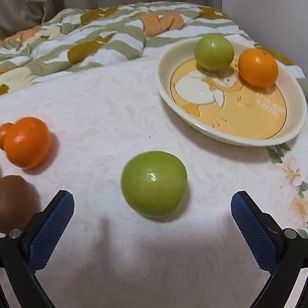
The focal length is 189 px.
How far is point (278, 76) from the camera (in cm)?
21.6
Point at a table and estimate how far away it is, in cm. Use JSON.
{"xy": [101, 102], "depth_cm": 22.9}
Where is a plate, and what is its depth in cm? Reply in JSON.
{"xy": [294, 127], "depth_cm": 15.6}
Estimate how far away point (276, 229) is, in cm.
6.5
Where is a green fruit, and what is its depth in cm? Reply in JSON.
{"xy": [154, 184], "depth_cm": 12.2}
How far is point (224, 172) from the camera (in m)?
0.170
